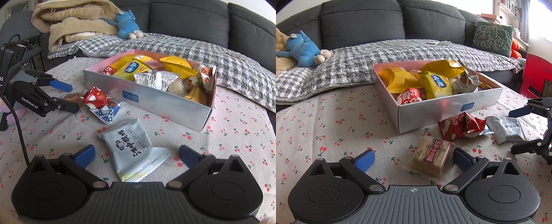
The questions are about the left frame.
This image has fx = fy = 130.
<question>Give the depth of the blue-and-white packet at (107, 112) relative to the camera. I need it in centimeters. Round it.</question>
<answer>18 cm.</answer>
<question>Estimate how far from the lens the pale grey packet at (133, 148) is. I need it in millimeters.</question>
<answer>134 mm.</answer>
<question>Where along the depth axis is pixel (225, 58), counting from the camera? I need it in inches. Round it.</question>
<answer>11 in.</answer>
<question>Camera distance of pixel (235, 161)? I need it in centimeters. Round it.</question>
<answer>7 cm.</answer>
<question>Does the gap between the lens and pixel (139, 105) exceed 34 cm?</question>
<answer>No.</answer>
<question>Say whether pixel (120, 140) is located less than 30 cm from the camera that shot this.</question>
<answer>Yes.</answer>
